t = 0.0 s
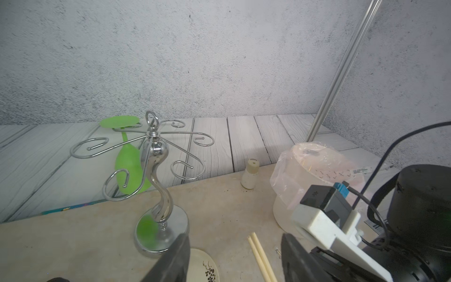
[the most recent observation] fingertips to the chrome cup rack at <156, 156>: 26.0cm
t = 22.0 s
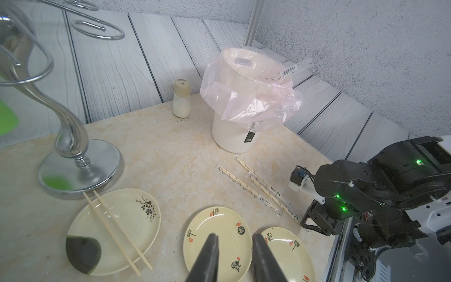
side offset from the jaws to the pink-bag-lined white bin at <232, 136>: right 0.5cm
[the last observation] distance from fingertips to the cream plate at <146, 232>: 30.6cm
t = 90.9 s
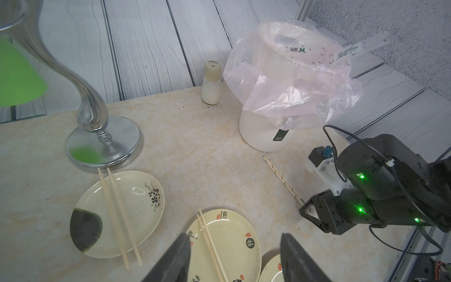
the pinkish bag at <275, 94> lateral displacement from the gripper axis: right 7.7cm
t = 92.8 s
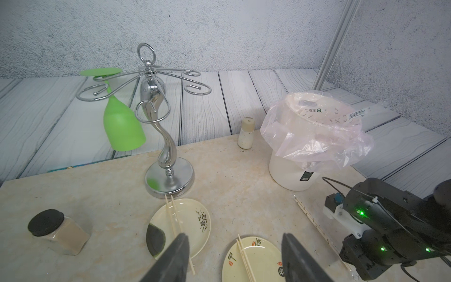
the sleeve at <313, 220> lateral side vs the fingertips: right
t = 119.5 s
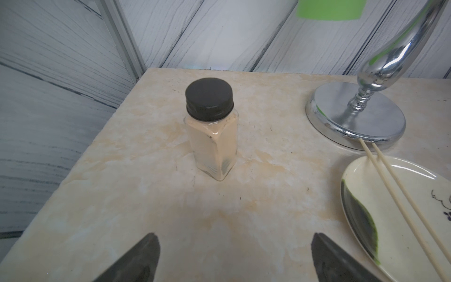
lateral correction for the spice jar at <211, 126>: left
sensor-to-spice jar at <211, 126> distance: 13.8cm
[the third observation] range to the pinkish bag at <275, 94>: 27.4cm
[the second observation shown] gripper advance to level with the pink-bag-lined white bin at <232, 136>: 37.8cm
